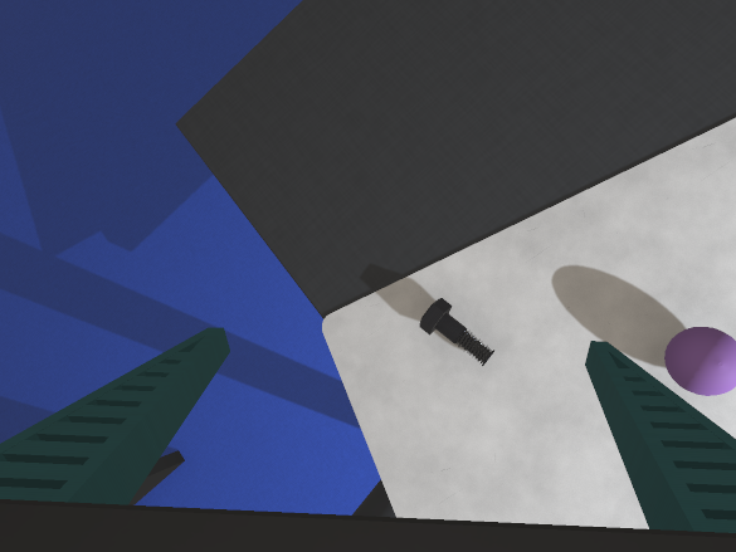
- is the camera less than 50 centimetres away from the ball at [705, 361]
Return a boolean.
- True
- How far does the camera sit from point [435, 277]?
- Approx. 41.6 centimetres.
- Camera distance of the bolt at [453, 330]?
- Approx. 38.0 centimetres.
